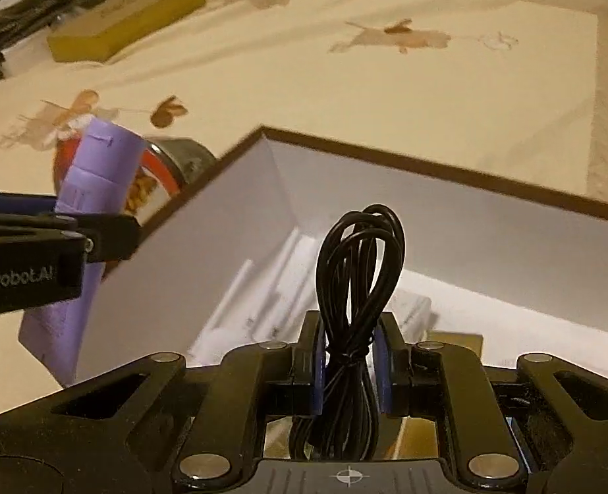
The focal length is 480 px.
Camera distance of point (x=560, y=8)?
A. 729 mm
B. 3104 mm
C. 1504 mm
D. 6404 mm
A
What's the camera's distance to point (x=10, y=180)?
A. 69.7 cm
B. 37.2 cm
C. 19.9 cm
A
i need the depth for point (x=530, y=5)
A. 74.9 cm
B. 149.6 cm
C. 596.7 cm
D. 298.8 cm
A
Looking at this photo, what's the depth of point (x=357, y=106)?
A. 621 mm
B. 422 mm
A
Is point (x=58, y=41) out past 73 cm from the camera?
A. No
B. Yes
B
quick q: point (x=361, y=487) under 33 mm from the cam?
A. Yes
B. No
B
